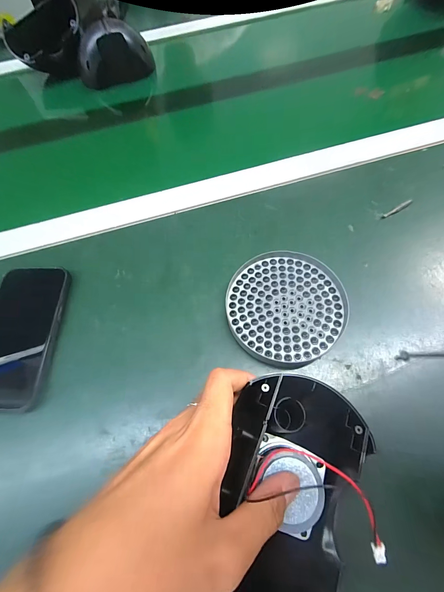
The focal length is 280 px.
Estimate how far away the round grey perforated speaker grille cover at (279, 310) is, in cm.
27.9
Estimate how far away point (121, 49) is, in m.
0.438
